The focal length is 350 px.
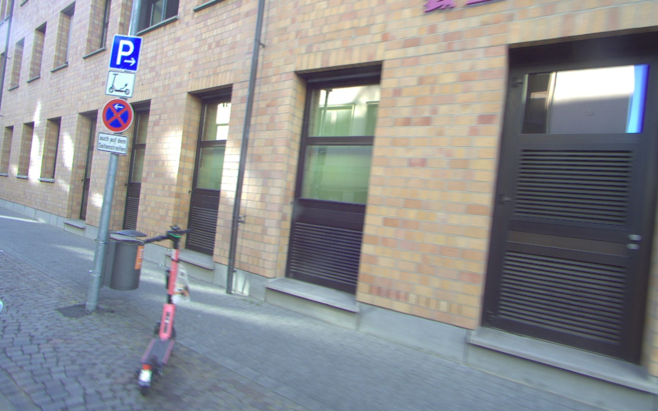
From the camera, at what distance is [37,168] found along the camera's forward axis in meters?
13.0

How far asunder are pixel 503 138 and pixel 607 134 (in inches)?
39.4

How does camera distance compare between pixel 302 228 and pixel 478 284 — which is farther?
pixel 302 228

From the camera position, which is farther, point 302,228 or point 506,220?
point 302,228

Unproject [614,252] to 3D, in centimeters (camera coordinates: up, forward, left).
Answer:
(-47, 363, -298)

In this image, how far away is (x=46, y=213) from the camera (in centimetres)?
1203

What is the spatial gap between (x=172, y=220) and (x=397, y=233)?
4.97 metres

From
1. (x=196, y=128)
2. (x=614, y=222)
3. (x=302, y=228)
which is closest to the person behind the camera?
(x=614, y=222)

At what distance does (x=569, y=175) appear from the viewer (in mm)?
3869

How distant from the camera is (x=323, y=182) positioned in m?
5.67

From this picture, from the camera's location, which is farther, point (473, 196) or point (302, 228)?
point (302, 228)

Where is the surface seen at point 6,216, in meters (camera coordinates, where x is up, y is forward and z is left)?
(-0.37, 12.82, 11.68)

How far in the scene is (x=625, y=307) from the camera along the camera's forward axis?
11.6 feet

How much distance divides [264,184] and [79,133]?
343 inches

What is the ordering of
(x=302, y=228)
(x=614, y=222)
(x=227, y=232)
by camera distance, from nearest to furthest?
(x=614, y=222)
(x=302, y=228)
(x=227, y=232)

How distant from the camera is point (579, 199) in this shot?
383 centimetres

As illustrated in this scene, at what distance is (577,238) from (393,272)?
6.73ft

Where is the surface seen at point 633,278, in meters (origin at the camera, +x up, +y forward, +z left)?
(-0.71, 3.51, -3.08)

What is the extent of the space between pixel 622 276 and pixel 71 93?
14374mm

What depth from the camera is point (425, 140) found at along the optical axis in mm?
4354

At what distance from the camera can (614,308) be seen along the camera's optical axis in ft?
11.8

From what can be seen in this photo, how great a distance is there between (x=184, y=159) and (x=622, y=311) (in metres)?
7.38

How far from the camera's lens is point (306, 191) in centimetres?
597
